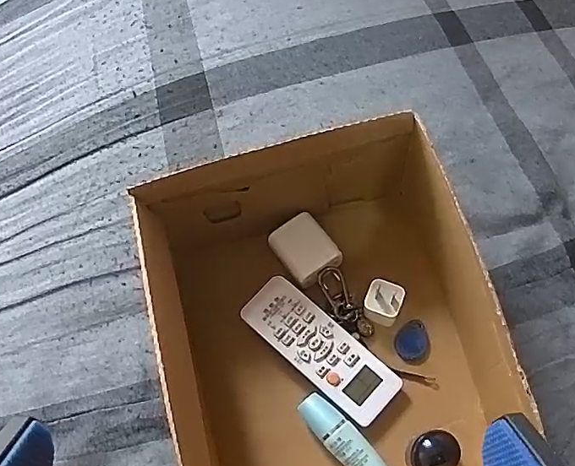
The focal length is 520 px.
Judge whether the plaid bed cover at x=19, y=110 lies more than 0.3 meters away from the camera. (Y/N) Y
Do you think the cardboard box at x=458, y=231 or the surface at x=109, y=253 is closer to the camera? The cardboard box at x=458, y=231
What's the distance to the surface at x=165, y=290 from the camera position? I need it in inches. 13.8 inches
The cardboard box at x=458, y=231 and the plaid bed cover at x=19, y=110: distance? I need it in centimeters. 50.8 centimeters
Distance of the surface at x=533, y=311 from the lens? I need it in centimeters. 40.5 centimeters
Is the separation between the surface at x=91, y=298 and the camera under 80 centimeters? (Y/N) Y
